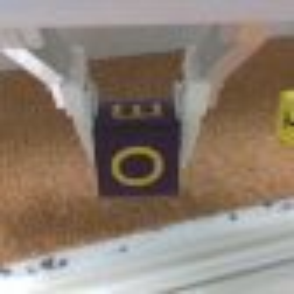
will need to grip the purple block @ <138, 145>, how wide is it About 3.5 centimeters across.
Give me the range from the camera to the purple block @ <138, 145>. That's 15.8 centimeters.
